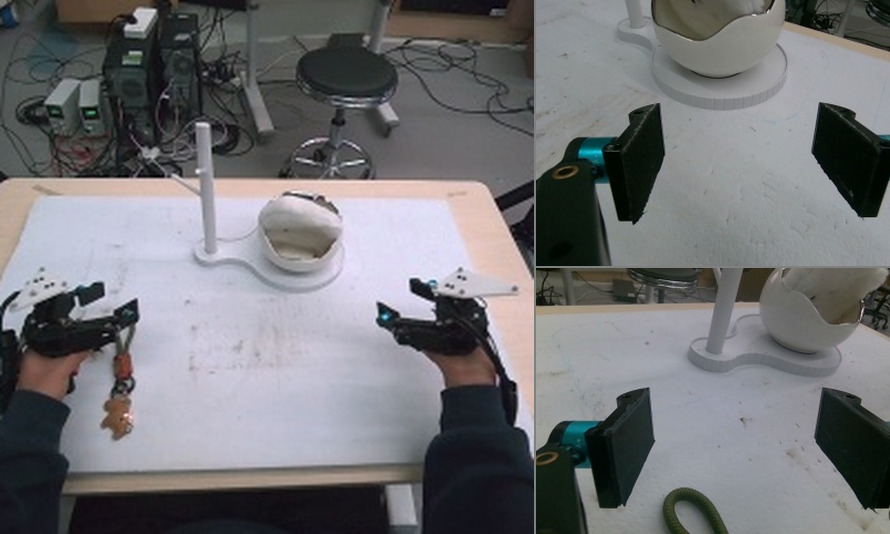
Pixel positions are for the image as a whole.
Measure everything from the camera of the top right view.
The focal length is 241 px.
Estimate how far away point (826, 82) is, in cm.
28.8
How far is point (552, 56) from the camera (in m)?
0.313
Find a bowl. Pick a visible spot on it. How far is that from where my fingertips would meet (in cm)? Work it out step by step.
Where the fingertips would meet: at (738, 146), depth ≈ 11.2 cm
Bowl: at (717, 38), depth ≈ 20.3 cm
Forward = object depth - fingertip depth = 20.3 - 11.2 = 9.1 cm
Right of the fingertips ≈ -1.0 cm
Down from the fingertips ≈ -8.6 cm
Total distance = √(forward² + right² + down²) = √(9.1² + (-1.0)² + (-8.6)²) = 12.6 cm
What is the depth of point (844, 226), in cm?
17.2
